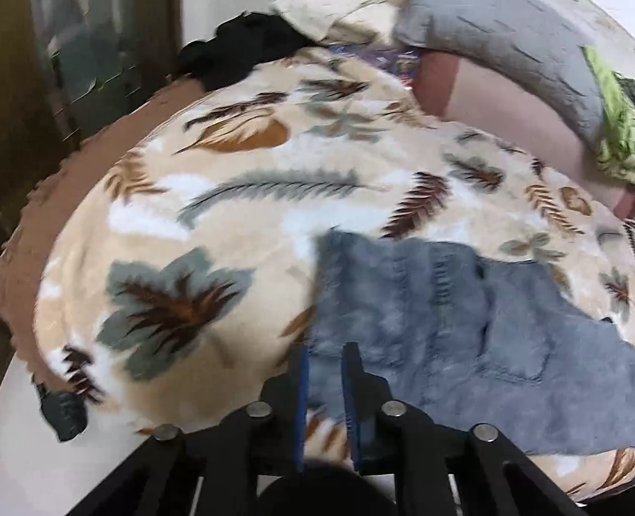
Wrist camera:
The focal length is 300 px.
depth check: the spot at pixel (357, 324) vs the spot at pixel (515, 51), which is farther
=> The spot at pixel (515, 51)
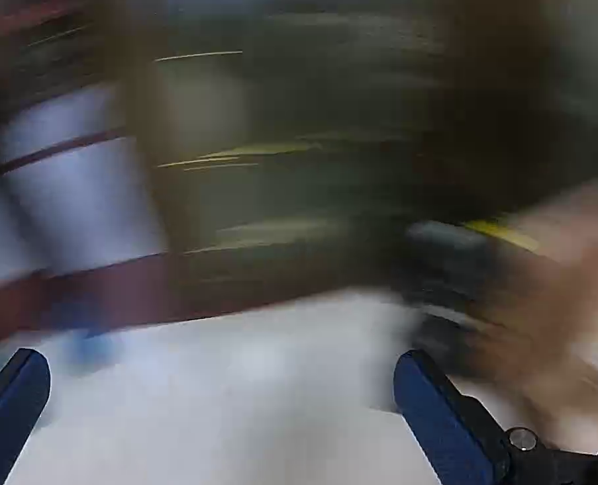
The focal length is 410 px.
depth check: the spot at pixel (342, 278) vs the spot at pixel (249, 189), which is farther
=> The spot at pixel (342, 278)
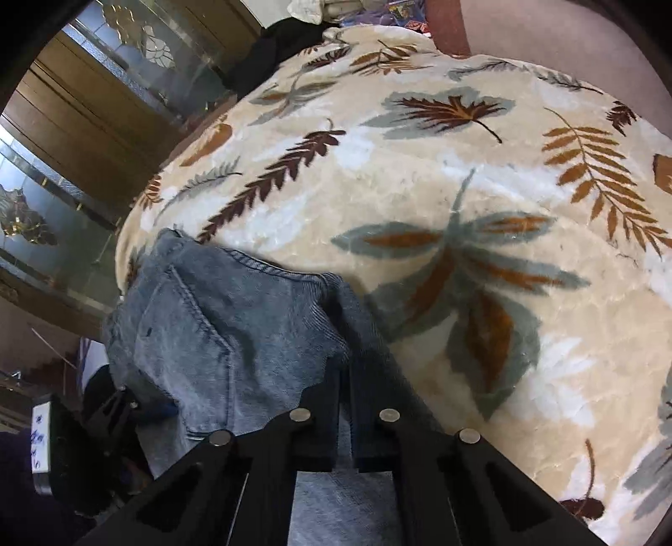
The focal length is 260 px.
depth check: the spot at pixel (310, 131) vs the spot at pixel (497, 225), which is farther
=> The spot at pixel (310, 131)
